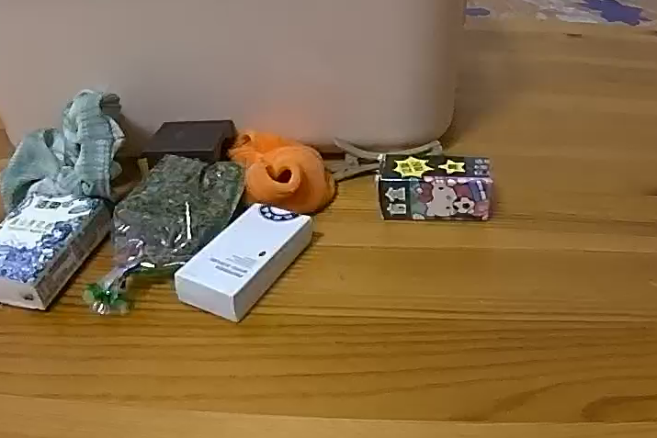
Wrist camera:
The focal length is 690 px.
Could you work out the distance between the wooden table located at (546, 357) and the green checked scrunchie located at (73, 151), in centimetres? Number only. 25.3
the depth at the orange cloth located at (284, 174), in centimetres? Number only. 31.8
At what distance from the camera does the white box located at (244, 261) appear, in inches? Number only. 11.0
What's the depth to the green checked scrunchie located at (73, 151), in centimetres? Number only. 32.9
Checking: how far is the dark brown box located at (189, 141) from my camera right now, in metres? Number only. 0.330
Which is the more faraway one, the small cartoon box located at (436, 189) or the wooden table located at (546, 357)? small cartoon box
